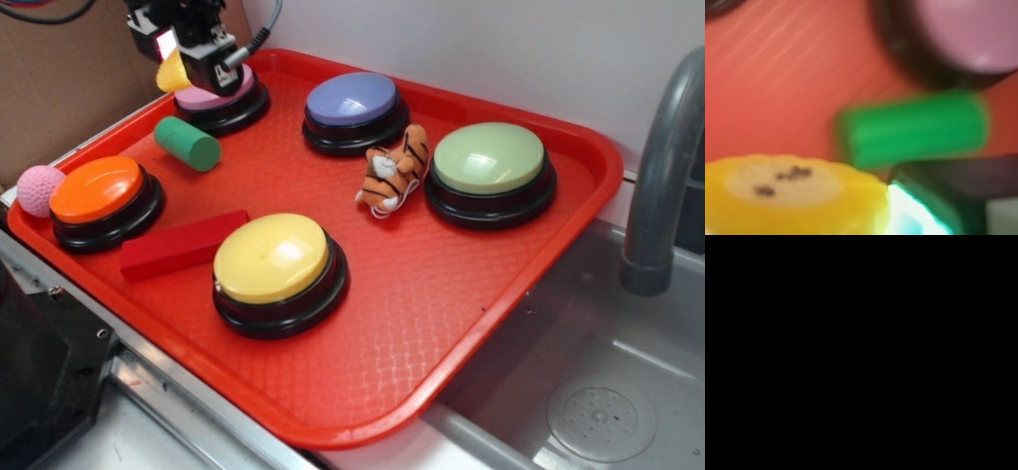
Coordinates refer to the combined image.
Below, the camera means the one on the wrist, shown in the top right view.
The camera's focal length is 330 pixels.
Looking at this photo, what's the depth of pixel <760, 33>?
approximately 15.5 cm

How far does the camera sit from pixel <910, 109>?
approximately 15.7 cm

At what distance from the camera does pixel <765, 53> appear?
approximately 15.6 cm

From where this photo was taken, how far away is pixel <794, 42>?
approximately 16.1 cm

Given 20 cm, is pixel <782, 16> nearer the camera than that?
yes

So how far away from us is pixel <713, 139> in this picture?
approximately 15.0 cm

